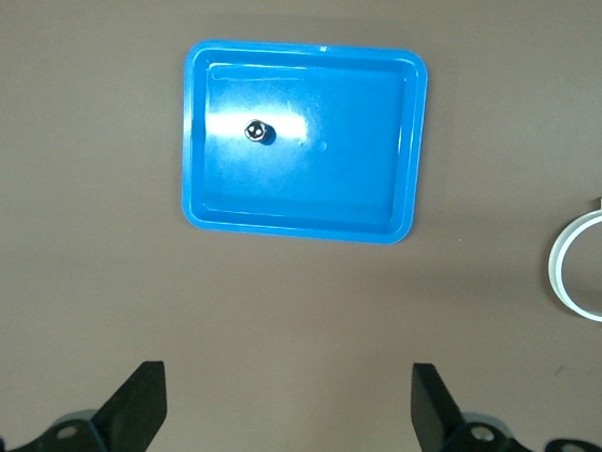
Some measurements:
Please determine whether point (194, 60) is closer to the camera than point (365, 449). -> Yes
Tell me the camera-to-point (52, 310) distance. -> Roughly 0.692 m from the viewpoint.
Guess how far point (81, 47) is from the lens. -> I'd estimate 0.616 m.
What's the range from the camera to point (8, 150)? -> Roughly 0.653 m.
